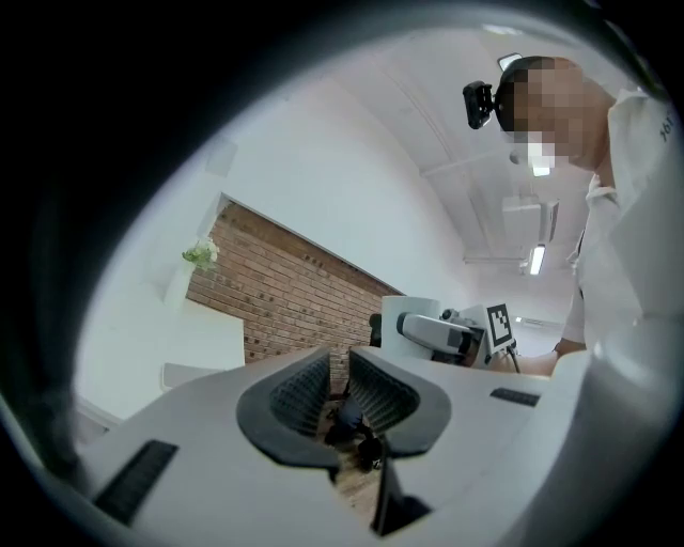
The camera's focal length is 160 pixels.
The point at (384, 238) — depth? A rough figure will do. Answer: Roughly 1.5 meters
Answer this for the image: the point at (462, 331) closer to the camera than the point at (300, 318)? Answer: Yes
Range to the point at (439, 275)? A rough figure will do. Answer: Roughly 2.2 meters
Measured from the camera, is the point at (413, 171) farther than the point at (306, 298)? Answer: Yes
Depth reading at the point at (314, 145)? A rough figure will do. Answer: Roughly 1.0 meters
